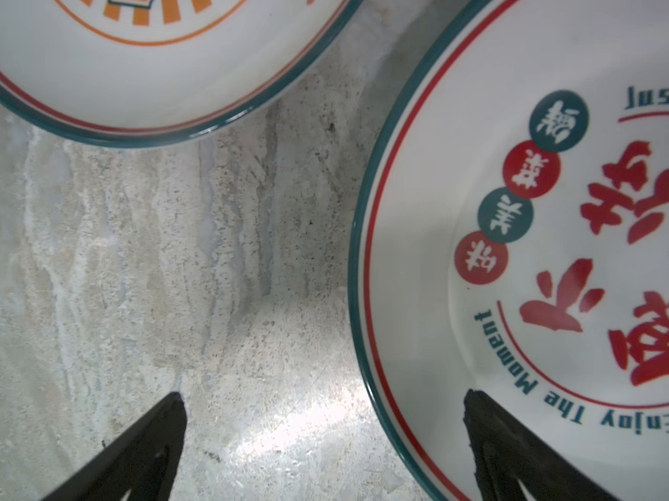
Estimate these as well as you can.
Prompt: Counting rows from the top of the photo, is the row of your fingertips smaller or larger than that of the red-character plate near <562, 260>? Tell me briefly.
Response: The row number is larger for the fingertips.

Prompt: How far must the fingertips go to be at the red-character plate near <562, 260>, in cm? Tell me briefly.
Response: 9.8 cm away.

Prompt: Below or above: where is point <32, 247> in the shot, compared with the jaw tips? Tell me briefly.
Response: Point <32, 247> appears above the jaw tips in the shot.

